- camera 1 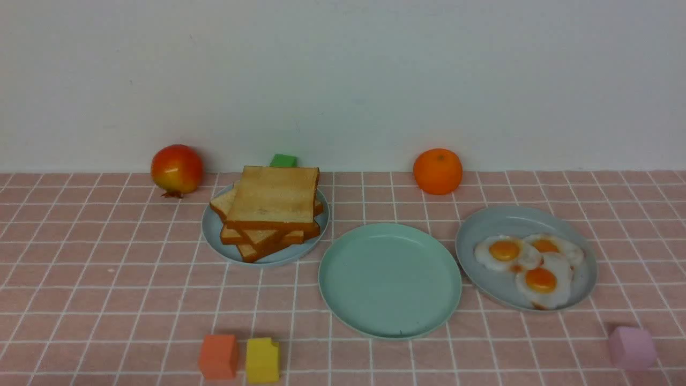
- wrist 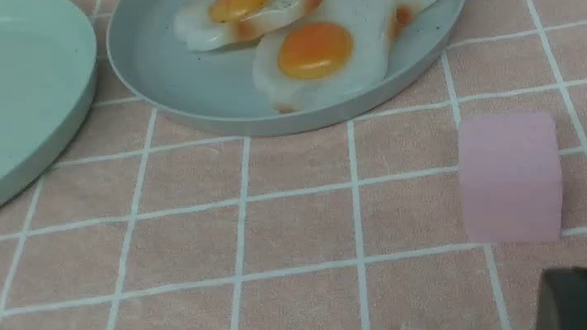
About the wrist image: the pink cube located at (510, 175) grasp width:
40 mm.
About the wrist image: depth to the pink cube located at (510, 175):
302 mm.
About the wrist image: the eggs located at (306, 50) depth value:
412 mm.
